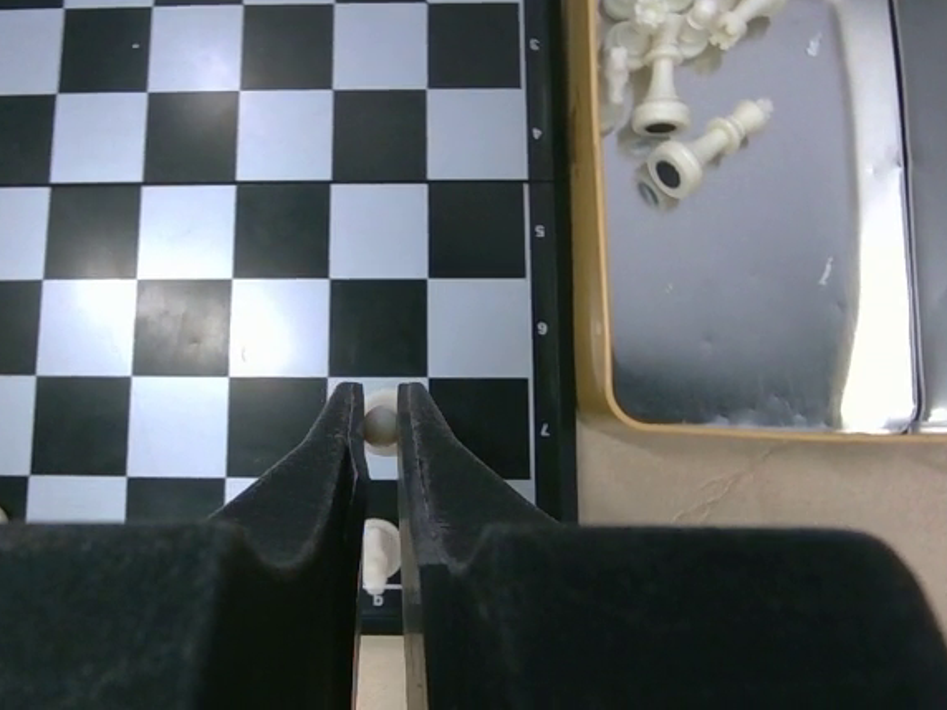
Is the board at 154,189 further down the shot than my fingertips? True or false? false
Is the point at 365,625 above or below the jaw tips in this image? below
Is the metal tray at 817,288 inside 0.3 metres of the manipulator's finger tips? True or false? true
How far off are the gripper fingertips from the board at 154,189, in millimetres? ~131 millimetres
